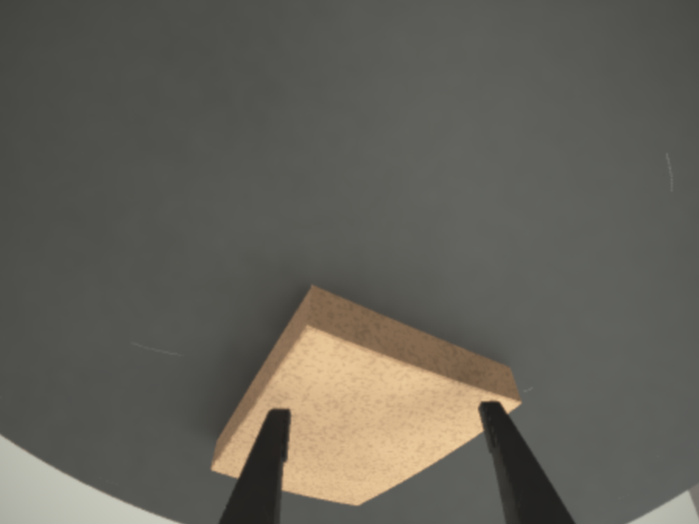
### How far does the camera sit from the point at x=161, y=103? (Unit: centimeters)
9.9 cm

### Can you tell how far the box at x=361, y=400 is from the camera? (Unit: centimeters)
14.3 cm

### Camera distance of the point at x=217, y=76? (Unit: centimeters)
9.6 cm

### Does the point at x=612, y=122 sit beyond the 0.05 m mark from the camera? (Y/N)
Y

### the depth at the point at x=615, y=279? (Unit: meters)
0.135 m

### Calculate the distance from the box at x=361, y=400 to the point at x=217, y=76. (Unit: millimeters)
127 mm

